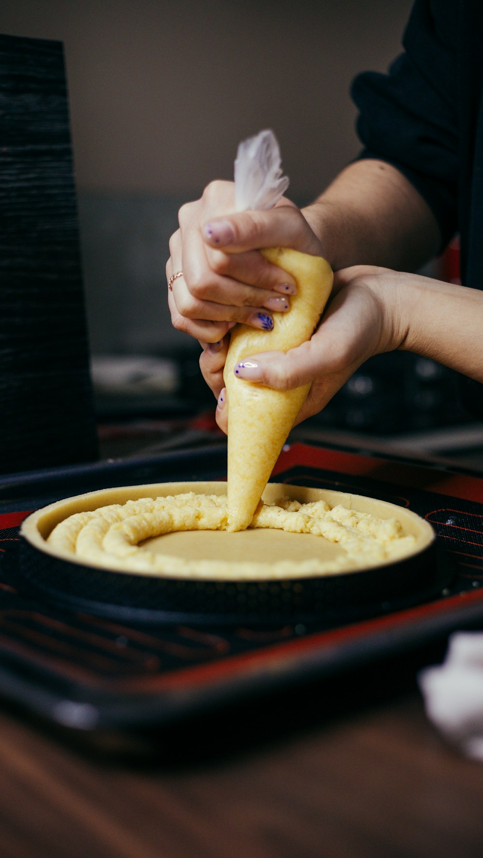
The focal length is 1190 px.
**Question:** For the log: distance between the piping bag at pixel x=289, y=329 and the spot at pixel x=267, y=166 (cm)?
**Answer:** 10.3

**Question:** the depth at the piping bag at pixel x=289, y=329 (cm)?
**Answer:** 74.6

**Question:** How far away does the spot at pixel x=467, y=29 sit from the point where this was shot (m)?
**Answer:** 0.995

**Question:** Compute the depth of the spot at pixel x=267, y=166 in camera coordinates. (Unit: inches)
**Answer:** 27.9

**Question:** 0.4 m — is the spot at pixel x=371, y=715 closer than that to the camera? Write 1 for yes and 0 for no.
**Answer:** 0

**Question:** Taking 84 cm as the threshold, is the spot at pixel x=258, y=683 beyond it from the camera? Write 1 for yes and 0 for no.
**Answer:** 0

